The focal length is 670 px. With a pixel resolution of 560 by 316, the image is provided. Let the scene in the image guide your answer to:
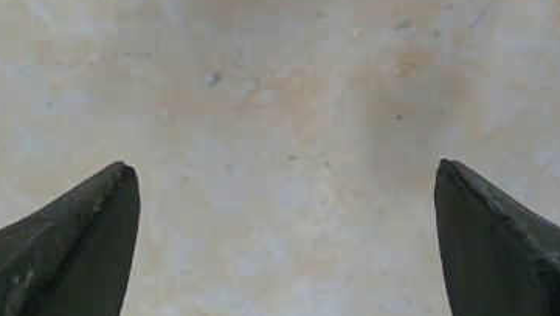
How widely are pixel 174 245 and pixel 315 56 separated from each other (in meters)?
0.107

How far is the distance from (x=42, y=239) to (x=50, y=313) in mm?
10

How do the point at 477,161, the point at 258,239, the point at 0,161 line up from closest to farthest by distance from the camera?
the point at 477,161 < the point at 258,239 < the point at 0,161

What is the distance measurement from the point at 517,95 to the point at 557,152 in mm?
26

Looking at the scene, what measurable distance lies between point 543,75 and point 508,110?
1.9 cm

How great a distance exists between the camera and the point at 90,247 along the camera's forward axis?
0.116m

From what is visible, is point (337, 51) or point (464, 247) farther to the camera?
point (337, 51)

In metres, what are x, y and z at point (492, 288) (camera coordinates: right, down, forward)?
(0.034, 0.021, 0.108)

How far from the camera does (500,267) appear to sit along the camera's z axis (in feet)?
0.342

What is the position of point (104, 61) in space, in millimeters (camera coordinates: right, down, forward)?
(-80, -45, 305)

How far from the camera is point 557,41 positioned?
24.6cm

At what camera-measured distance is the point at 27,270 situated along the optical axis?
0.297 ft

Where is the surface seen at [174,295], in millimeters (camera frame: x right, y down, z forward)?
(-47, 61, 312)

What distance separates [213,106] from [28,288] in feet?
0.675

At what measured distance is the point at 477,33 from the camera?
0.835 feet

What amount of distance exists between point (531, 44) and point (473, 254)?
156mm

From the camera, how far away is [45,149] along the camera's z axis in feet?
1.056

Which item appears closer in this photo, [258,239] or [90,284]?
[90,284]

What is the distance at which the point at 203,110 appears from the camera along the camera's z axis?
294 millimetres

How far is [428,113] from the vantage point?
265mm

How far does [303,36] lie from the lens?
27.5 cm

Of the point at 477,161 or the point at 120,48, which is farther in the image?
the point at 120,48

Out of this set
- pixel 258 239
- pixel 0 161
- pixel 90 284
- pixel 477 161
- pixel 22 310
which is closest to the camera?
pixel 22 310
